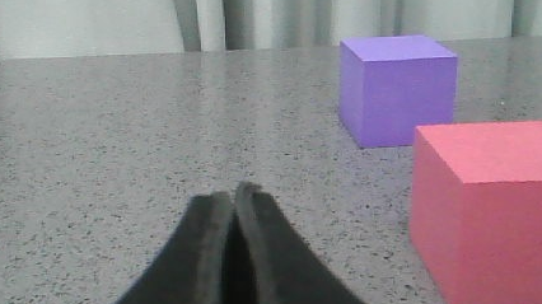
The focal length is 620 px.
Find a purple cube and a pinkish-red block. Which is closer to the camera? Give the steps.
Purple cube: pixel (397, 80), depth: about 39.5 cm
Pinkish-red block: pixel (513, 210), depth: about 23.6 cm
Compare the depths: 23.6 < 39.5
Closer: pinkish-red block
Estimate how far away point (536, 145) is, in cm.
26.1
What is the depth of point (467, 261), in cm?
24.4
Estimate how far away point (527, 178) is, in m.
0.23
